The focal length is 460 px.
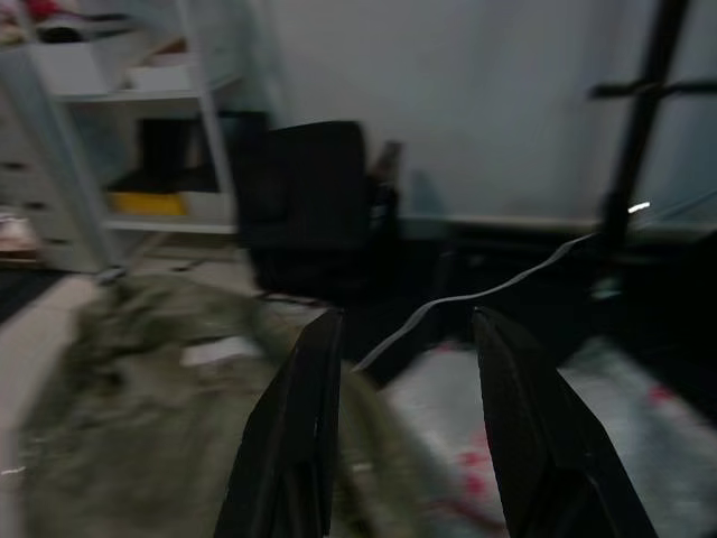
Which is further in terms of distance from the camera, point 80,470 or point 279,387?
point 80,470

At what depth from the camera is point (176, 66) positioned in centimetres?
118.2

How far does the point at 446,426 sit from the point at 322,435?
707 mm

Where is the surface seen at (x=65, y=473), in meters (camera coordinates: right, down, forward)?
(-0.319, 0.230, 0.489)

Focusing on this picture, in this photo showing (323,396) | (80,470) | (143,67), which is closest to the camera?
(323,396)

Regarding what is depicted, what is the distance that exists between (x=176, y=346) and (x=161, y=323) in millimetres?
39

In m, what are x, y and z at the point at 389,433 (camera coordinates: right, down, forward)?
(0.040, 0.234, 0.618)

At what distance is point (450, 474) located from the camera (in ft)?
2.19

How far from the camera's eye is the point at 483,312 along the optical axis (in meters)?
0.11

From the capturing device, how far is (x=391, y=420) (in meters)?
0.65

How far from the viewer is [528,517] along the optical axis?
2.82 inches

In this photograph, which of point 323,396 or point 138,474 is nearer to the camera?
point 323,396

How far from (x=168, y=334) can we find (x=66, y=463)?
0.19 m

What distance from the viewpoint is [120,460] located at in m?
0.51

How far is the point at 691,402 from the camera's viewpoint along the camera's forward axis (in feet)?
2.89

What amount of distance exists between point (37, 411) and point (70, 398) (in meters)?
0.04

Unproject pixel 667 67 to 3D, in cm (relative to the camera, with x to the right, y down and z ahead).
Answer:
(64.2, -40.4, 95.2)

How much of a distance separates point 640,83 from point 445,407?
2.647 feet

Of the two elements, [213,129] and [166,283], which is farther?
[213,129]

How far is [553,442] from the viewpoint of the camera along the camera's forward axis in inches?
2.72

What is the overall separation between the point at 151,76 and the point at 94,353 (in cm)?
87.1

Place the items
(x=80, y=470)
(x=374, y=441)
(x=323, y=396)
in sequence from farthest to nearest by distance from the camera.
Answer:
(x=374, y=441) → (x=80, y=470) → (x=323, y=396)

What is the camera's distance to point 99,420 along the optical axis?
0.55 meters
